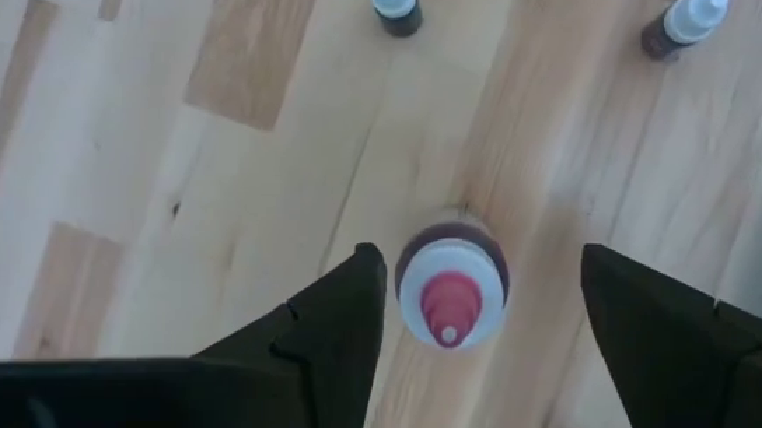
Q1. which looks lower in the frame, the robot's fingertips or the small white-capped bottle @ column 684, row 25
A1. The robot's fingertips are lower in the frame.

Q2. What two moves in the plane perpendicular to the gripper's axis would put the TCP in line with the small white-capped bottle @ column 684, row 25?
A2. The sideways and vertical offset from the gripper's axis to the small white-capped bottle @ column 684, row 25 is 8.2 centimeters right and 5.2 centimeters up.

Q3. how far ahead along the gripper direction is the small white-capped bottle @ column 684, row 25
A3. Counting only the direction the gripper points, the small white-capped bottle @ column 684, row 25 is ahead of the jaw tips by 8.8 centimeters.

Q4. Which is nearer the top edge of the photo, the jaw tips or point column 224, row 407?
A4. The jaw tips are closer to the top edge than point column 224, row 407.

